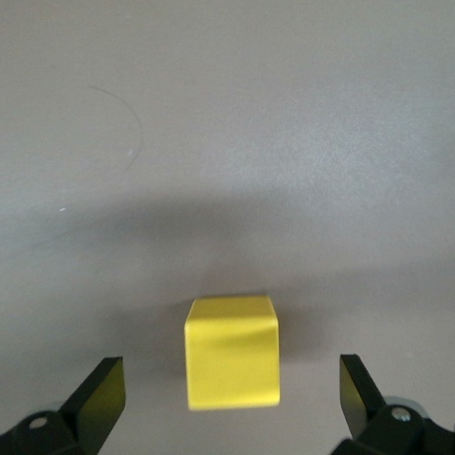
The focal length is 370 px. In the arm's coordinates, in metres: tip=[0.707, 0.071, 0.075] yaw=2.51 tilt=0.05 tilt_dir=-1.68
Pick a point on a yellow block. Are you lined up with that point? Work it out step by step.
Yellow block: at (231, 332)
Spot straight below the gripper: (236, 338)
Gap right in the image ≈ -0.002 m
Gap up in the image ≈ 0.003 m
Image right, in the arm's axes = (cos(yaw), sin(yaw)) = (cos(2.51), sin(2.51)) = (-0.807, 0.590)
Image up, in the arm's axes = (-sin(yaw), cos(yaw)) = (-0.590, -0.807)
Move = gap right × image right + gap up × image up = -0.002 × (-0.807, 0.590) + 0.003 × (-0.590, -0.807) = (0.000, -0.004) m
Goal = tip + move = (0.707, 0.071) + (0.000, -0.004) = (0.707, 0.067) m
Distance to move = √(0.000² + (-0.004)²) = 0.004 m
Lined up (within 0.02 m)? 0.004 < 0.02, so yes
